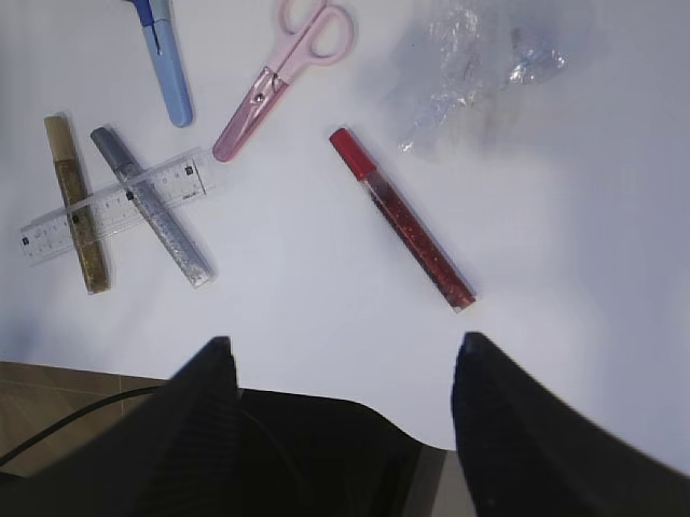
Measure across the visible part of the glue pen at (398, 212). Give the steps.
Real size ≈ 13.0 cm
Edge pixels: (338, 131), (468, 306)
Apparent size = √((468 - 338)² + (306 - 131)²) = 218 px
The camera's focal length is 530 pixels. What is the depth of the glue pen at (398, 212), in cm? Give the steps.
Depth = focal length × real size / apparent size = 530 × 13.0 / 218 = 31.6 cm
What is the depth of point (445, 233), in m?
0.318
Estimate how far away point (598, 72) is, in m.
0.283
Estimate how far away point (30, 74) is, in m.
0.393
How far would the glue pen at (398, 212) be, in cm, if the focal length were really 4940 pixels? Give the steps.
Depth = focal length × real size / apparent size = 4940 × 13.0 / 218 = 294.6 cm
